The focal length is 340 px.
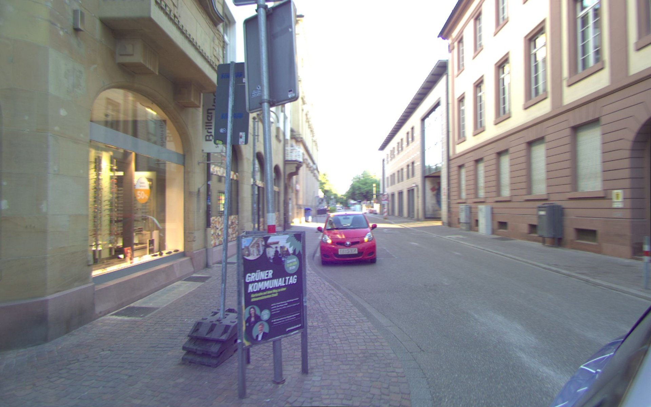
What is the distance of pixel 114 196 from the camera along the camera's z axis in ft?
21.9

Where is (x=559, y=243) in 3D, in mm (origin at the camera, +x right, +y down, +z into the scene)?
(8371, 1467, 11824)

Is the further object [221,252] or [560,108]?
[560,108]

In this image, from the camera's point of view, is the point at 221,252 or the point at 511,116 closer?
the point at 221,252

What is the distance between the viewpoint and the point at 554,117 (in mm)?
12441

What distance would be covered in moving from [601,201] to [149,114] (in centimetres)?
1289

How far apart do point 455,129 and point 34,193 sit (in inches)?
917

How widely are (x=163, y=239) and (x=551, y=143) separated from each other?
1361cm

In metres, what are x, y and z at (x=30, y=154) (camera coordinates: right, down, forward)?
(-3.17, -0.48, 3.68)

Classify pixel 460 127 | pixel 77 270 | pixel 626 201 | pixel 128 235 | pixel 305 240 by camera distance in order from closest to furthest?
pixel 128 235 → pixel 77 270 → pixel 626 201 → pixel 305 240 → pixel 460 127

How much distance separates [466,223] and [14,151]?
20.6 meters

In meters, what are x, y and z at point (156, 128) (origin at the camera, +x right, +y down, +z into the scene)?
(-3.85, -1.59, 7.86)

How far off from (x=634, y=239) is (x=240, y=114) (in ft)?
36.1

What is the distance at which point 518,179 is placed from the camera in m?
15.1

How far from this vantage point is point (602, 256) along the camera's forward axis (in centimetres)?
934

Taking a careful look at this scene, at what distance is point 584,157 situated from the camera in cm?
1127

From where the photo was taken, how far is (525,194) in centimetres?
1443

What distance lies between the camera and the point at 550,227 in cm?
1182

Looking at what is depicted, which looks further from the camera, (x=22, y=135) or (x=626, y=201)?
(x=626, y=201)

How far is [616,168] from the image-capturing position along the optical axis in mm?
9738

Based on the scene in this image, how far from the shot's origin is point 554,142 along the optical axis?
12.5 meters

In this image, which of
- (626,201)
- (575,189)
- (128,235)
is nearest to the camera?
(128,235)

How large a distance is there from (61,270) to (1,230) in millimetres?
5118
